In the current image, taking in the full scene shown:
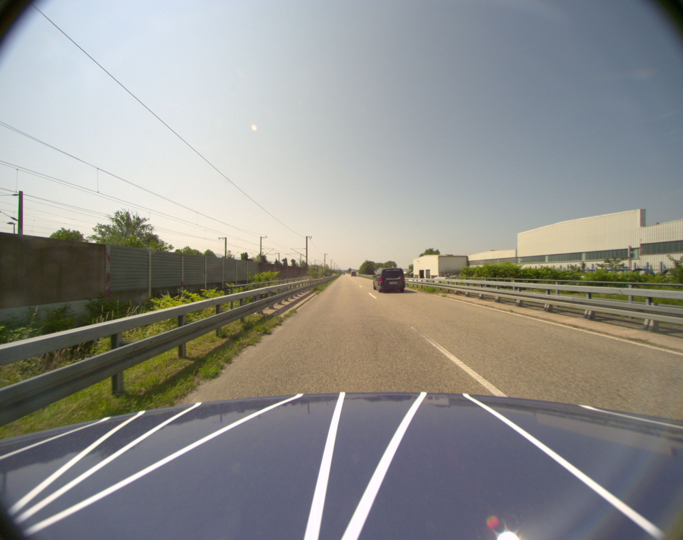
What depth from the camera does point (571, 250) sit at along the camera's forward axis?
41.0 meters

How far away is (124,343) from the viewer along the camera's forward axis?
3.25m

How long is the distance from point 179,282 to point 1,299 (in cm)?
765

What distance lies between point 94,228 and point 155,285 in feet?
294

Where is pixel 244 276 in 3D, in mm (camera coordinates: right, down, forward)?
(-9854, 397, 23927)

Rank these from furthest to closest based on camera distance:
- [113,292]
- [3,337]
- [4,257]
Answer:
1. [113,292]
2. [4,257]
3. [3,337]

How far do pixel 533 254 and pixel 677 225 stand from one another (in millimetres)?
20147

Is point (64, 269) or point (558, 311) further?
point (64, 269)

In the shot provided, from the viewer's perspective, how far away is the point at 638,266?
32.1 m

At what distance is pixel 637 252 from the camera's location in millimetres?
32179

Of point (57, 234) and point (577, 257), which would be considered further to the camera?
point (57, 234)

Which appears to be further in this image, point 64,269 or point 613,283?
point 613,283

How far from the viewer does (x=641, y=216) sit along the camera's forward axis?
3212 centimetres

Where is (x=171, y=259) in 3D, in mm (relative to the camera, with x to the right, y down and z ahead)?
(-10007, -789, 13978)

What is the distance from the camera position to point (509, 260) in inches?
2173

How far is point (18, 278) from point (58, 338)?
215 centimetres

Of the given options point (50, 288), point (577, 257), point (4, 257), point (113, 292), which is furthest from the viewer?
point (577, 257)

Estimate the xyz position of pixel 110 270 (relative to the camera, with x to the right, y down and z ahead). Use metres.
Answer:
(-9.88, -0.11, 10.18)

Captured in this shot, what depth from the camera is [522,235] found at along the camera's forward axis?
169 ft

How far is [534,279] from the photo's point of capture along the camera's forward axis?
15.7 m

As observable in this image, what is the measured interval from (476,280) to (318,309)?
1213 centimetres

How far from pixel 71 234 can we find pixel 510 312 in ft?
252

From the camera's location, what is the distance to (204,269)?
17278 mm
